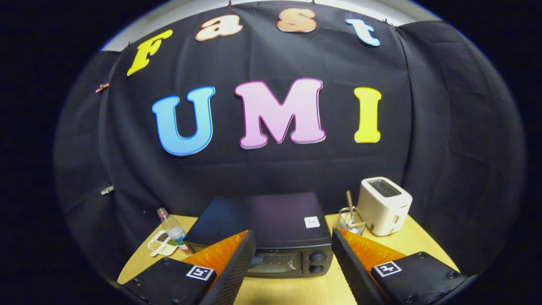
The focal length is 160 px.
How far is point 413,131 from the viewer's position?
0.635 meters

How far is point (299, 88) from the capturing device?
612 millimetres

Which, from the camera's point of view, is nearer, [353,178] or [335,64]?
[335,64]

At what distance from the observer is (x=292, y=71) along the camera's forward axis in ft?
1.962

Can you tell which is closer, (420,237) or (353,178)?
(420,237)

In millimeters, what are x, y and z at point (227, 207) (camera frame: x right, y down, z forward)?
(-123, 170, 417)

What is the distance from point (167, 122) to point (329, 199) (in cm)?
85.3

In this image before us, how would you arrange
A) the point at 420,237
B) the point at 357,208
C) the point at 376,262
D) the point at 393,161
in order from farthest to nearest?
1. the point at 393,161
2. the point at 357,208
3. the point at 420,237
4. the point at 376,262

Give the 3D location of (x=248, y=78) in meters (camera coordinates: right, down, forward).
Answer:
(-0.101, -0.346, 0.601)

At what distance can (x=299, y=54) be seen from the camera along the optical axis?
1.914ft

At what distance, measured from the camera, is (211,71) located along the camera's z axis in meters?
0.587

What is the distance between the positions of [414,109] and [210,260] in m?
1.041

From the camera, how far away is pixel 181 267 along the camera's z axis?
0.062 metres

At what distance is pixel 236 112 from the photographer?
2.057 ft

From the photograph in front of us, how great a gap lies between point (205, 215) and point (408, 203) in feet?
1.933

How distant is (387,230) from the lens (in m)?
0.368

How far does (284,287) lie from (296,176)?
49.9 centimetres

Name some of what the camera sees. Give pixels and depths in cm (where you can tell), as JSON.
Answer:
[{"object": "white toaster", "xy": [384, 205], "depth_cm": 36.8}, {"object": "wooden bench", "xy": [294, 300]}, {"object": "glass", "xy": [351, 221]}, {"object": "clear plastic bottle", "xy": [173, 229]}, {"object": "toaster oven", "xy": [269, 233], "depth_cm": 29.6}]
